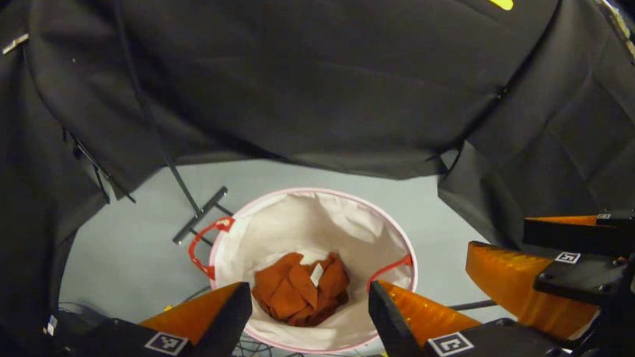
Distance of the spot at (499, 197) relative to the rust-orange garment at (302, 289) in inches? No need to be exact. Write numbers in words.
thirty-eight inches
Checking: how far is the spot at (242, 196) from the spot at (303, 112) in inches? No need to be exact. Write numbers in words.
eighteen inches
Please give distance of the spot at (244, 81) from the spot at (402, 206). Measure in inches. No need to be exact. Write numbers in words.
thirty-five inches
If I'm looking through this camera, how far away is the spot at (458, 71) in inches? No need to be exact. Write numbers in words.
twenty-five inches
In this picture, how far from the camera is the spot at (499, 197) in inches? No need to be exact. Write numbers in words.
thirty-five inches
What is the depth value of the spot at (244, 81) in inches? No need to be exact. Write numbers in words.
twenty-five inches
